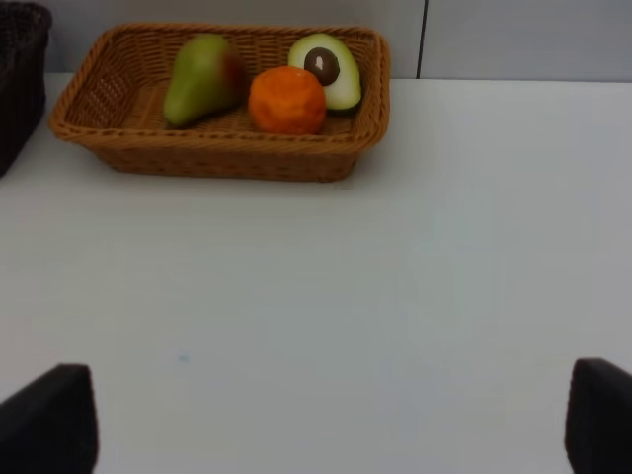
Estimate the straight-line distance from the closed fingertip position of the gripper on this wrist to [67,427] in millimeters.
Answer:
50

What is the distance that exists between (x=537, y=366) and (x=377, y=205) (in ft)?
0.638

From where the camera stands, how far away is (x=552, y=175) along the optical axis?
557mm

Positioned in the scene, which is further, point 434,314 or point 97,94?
point 97,94

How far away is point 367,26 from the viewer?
62.7cm

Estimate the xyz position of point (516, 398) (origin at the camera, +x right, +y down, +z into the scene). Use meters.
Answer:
(0.136, 0.107, 0.406)

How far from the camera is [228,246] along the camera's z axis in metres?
0.510

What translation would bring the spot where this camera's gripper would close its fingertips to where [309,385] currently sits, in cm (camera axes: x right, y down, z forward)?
(-0.9, 7.1, 29.8)

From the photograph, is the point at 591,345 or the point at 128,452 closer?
the point at 128,452

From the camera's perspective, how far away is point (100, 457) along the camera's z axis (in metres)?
0.389

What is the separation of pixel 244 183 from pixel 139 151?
0.098 meters

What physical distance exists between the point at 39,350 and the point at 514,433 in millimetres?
341

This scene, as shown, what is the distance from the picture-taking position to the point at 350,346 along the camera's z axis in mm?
438

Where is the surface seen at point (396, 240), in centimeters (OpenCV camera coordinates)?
(6.9, 0.0, 50.8)

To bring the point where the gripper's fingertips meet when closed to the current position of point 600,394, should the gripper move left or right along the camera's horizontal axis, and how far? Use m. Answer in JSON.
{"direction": "right", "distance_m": 0.046}

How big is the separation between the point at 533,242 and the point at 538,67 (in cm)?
24.0

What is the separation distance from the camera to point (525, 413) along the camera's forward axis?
1.309 ft

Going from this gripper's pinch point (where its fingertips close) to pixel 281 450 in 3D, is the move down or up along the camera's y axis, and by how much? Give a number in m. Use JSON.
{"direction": "down", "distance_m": 0.105}

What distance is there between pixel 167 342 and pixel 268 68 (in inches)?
12.86

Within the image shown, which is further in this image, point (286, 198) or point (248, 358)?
point (286, 198)

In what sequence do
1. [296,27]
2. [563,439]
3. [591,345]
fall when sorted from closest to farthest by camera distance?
1. [563,439]
2. [591,345]
3. [296,27]

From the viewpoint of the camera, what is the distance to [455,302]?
462 millimetres

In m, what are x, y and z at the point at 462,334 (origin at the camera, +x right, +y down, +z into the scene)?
(0.109, 0.069, 0.442)

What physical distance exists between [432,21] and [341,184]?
20.3cm

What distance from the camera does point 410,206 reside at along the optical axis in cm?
53.5

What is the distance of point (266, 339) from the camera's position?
1.462 ft

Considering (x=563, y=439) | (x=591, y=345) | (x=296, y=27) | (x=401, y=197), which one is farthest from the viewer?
(x=296, y=27)
